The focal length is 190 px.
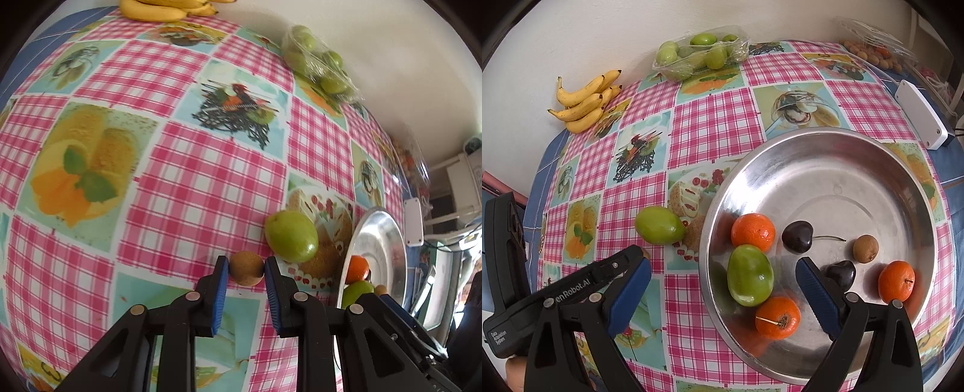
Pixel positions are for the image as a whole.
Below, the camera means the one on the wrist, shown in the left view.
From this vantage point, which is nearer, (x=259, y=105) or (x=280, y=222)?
(x=280, y=222)

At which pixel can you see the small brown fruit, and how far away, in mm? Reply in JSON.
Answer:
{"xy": [246, 268], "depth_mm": 124}

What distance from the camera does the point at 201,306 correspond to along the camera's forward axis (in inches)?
2.91

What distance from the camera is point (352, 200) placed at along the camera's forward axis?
0.751 ft

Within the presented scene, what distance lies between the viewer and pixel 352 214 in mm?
223

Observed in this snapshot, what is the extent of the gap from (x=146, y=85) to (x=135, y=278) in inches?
7.12

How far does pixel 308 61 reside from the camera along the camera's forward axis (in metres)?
0.213

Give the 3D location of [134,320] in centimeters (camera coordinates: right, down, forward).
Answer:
(-4.6, 4.5, 5.8)

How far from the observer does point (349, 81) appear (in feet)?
0.779

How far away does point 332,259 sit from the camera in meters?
0.191

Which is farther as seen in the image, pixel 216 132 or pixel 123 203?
pixel 216 132

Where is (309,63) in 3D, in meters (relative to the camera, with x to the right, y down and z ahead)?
(0.107, -0.243, 0.216)

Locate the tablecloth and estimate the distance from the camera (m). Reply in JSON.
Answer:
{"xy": [192, 187], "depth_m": 0.141}

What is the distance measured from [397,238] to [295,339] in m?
0.242

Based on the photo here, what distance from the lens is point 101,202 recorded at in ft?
0.355

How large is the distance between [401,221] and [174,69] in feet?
1.691

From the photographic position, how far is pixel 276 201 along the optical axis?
0.565 feet
